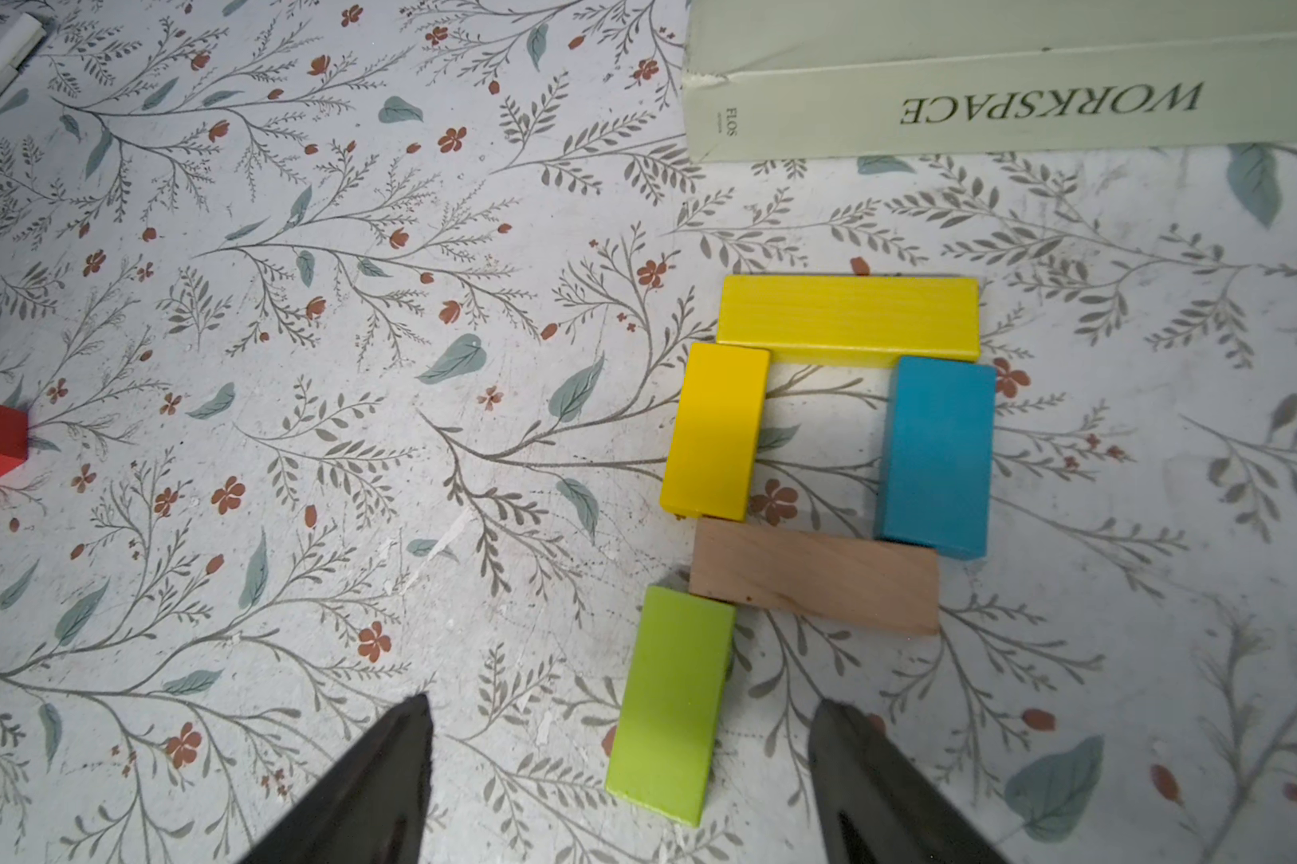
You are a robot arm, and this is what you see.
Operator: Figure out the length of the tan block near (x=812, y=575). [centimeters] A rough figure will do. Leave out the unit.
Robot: 8
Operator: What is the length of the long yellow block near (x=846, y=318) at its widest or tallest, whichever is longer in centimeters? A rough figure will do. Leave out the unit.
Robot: 9
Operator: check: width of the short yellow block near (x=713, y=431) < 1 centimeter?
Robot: No.
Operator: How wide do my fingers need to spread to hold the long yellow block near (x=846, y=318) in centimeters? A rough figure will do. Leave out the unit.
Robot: 3
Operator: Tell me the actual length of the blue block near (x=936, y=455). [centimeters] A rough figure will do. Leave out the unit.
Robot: 6
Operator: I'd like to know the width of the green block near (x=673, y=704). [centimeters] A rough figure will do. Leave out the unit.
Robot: 3
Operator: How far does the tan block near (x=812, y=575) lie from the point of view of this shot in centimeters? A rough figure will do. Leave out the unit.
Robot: 17
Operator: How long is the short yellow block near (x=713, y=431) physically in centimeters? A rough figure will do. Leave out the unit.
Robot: 6
